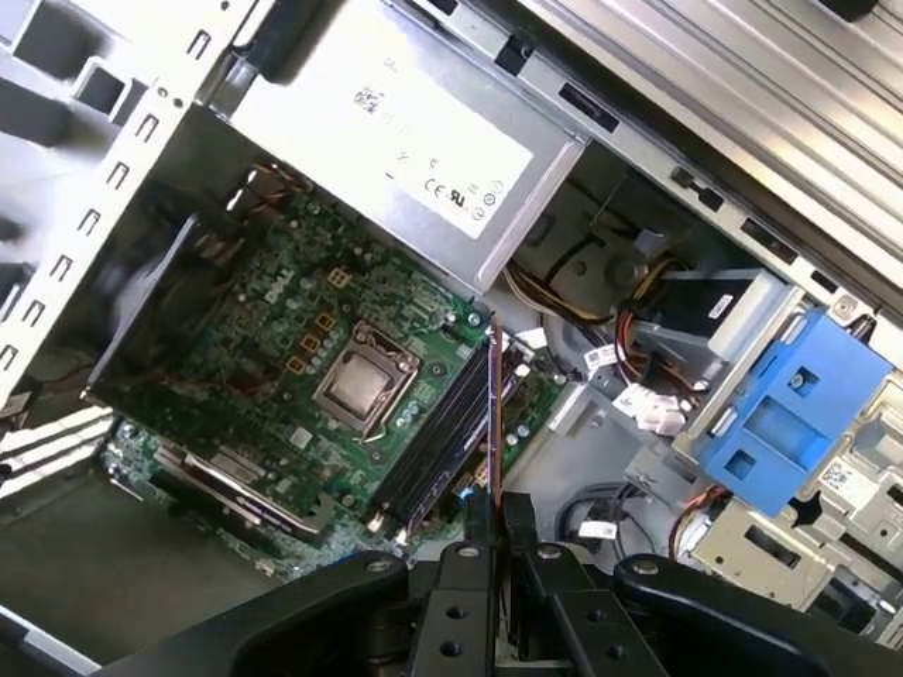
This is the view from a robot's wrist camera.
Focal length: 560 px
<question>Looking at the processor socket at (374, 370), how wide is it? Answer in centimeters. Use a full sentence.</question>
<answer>Width-wise, the processor socket at (374, 370) comes in at 5 centimeters.</answer>
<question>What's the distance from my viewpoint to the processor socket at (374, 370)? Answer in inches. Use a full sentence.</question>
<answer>The estimated depth of the processor socket at (374, 370) from the camera is 15 inches.</answer>
